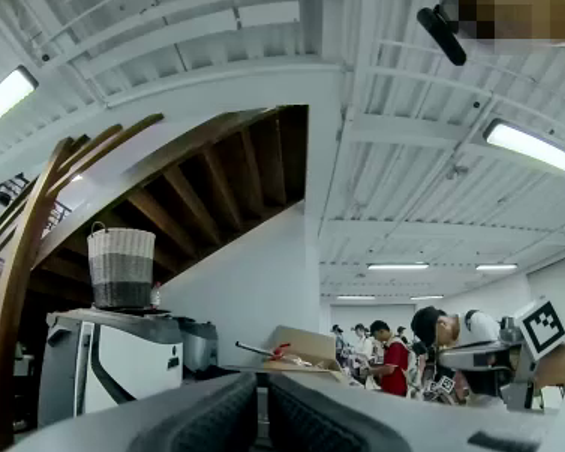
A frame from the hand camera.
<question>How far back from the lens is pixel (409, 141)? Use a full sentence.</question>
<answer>From the viewpoint of this photo, pixel (409, 141) is 1710 millimetres away.</answer>
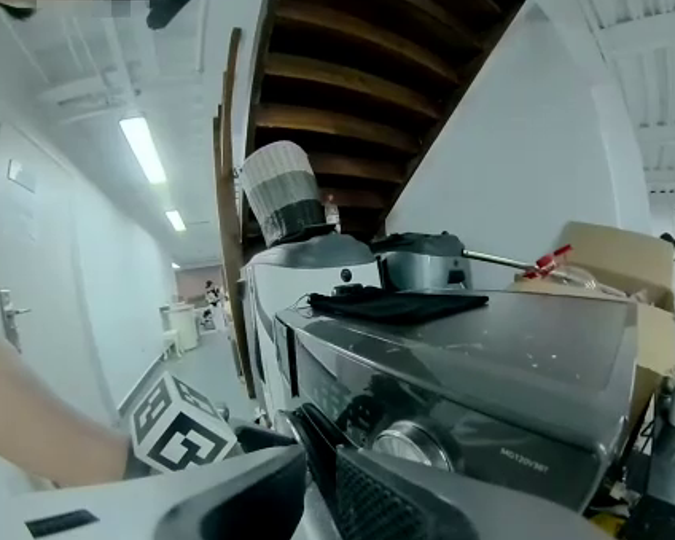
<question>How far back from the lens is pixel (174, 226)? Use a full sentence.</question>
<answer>From the viewpoint of this photo, pixel (174, 226) is 3487 millimetres away.</answer>
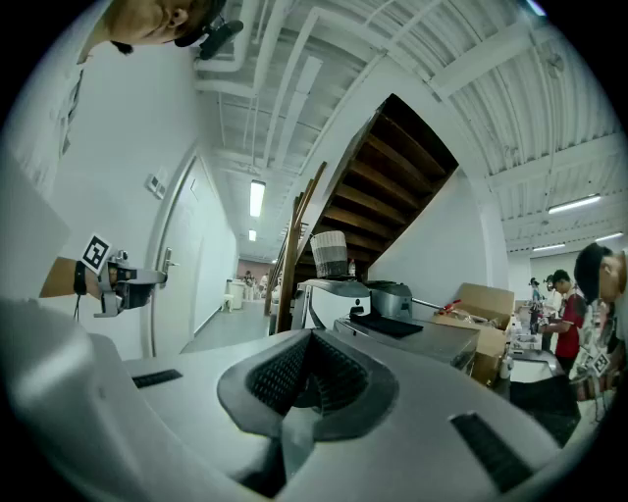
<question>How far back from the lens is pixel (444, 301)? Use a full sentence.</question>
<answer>From the viewpoint of this photo, pixel (444, 301) is 1350 millimetres away.</answer>
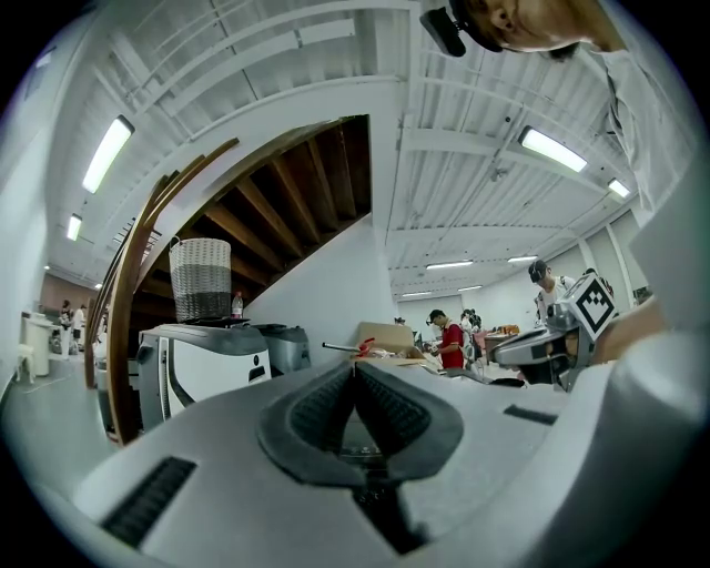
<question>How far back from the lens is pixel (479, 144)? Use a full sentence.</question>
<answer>From the viewpoint of this photo, pixel (479, 144) is 1059 millimetres away.</answer>
